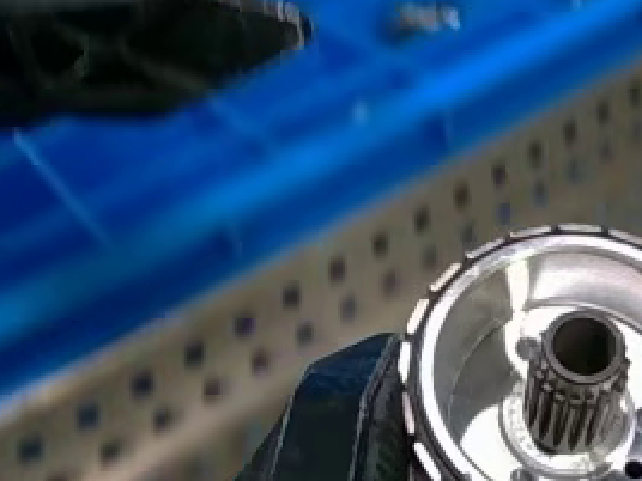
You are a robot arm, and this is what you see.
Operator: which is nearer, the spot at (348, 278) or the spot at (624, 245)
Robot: The spot at (624, 245)
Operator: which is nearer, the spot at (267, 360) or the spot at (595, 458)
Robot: The spot at (595, 458)
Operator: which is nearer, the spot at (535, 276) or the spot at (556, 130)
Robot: The spot at (535, 276)
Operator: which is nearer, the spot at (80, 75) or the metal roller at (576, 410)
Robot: The metal roller at (576, 410)
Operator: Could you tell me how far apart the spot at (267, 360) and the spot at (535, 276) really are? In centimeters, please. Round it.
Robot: 18cm
